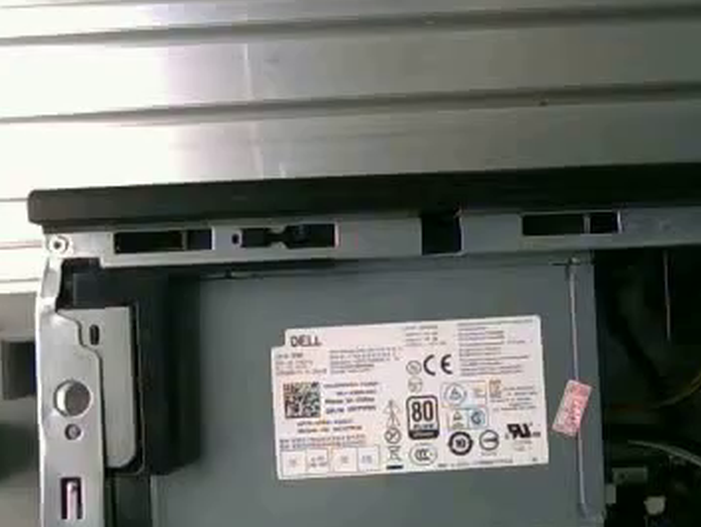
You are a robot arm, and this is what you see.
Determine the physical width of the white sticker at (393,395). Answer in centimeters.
Something like 4.1 centimeters.
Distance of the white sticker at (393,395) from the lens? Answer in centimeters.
Estimated at 22.1 centimeters.
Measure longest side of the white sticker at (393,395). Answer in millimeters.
It's 77 millimeters long.
